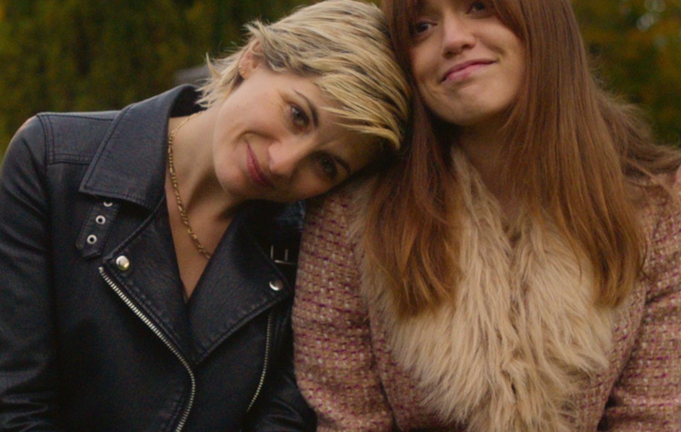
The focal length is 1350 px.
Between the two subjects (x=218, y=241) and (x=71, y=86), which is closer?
(x=218, y=241)

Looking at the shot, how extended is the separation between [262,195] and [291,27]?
32 cm

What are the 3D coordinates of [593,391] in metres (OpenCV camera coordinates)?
(0.48, 0.33, 2.54)

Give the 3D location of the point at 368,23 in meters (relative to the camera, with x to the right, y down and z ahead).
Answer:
(0.05, -0.37, 2.61)

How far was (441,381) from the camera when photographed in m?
2.48

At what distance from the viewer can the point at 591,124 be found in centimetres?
261

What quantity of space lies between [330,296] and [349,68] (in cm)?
44

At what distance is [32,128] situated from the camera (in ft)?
8.70

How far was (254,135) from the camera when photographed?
254 cm

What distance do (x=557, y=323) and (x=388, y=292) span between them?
1.06ft

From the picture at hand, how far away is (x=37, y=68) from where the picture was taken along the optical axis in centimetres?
1106

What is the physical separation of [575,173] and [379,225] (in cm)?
38

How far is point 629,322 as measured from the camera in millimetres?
2550

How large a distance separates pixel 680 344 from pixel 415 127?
2.17ft

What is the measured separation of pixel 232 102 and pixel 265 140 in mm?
111

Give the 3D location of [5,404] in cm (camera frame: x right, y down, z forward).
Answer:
(-61, 35, 246)

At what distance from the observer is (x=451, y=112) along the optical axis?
2571 millimetres

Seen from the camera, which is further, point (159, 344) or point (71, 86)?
point (71, 86)

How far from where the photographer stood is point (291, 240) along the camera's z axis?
2.76 m

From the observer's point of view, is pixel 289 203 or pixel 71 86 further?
pixel 71 86

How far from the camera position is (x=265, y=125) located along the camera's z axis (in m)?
2.52
